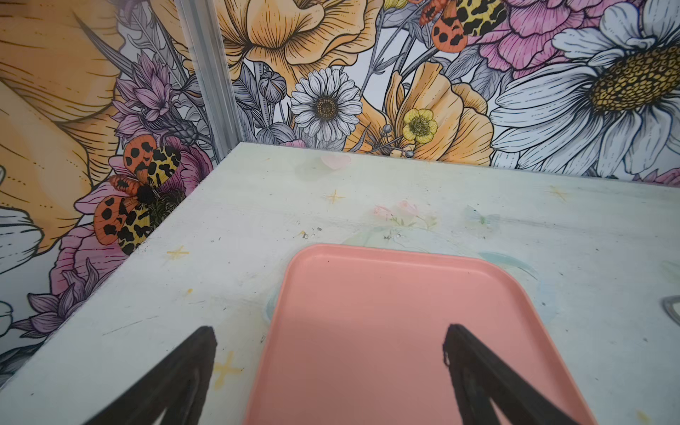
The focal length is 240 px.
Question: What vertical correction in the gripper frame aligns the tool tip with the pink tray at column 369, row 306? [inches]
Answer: 3.6 inches down

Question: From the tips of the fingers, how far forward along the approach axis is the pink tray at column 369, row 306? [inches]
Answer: About 3.8 inches

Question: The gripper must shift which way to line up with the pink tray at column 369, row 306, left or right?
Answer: Right

